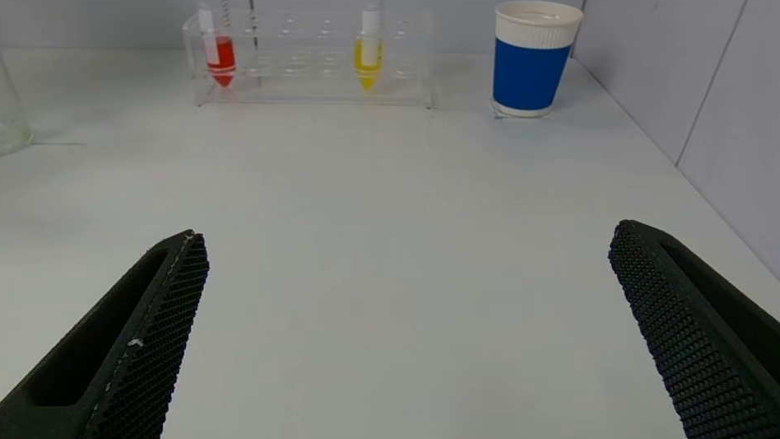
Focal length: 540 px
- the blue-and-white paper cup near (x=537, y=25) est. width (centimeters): 6.3
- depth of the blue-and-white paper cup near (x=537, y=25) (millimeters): 456
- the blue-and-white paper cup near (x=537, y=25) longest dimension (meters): 0.107
